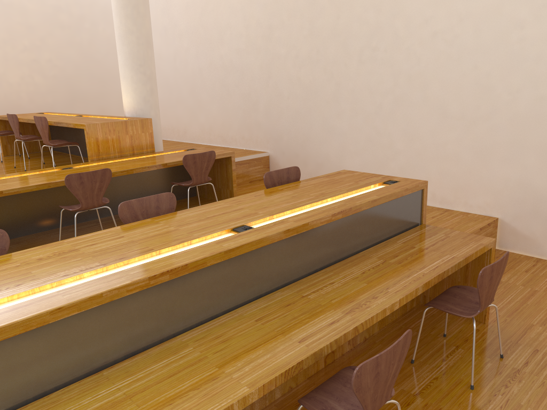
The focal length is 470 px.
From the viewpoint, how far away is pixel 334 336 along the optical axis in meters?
2.01

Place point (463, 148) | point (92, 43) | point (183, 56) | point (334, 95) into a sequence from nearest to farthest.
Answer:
1. point (463, 148)
2. point (334, 95)
3. point (183, 56)
4. point (92, 43)

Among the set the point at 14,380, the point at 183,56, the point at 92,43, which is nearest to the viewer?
the point at 14,380

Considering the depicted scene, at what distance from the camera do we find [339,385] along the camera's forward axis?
6.76 feet

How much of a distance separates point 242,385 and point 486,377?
65.2 inches

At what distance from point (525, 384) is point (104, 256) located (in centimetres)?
232

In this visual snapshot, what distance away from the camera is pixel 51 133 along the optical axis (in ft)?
24.7

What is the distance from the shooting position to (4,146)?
7122mm

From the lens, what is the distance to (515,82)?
4.17 metres

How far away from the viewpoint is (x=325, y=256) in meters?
2.73

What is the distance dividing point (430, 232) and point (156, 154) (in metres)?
3.17

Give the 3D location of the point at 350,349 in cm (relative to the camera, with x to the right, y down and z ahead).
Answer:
(49, 91, 299)

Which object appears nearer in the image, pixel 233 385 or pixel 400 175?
pixel 233 385

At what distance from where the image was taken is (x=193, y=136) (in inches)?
310

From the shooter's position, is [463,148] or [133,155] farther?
[133,155]

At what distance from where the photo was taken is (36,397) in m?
1.68

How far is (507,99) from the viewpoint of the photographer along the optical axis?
425 centimetres

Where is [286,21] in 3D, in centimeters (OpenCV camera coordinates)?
(16, -229, 592)

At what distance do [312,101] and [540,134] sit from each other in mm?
2637

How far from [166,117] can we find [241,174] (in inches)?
107

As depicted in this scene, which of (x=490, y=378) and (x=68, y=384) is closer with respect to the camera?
(x=68, y=384)

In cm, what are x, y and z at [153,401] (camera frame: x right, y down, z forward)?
(-42, 68, 164)

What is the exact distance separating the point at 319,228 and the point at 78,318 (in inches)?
53.7
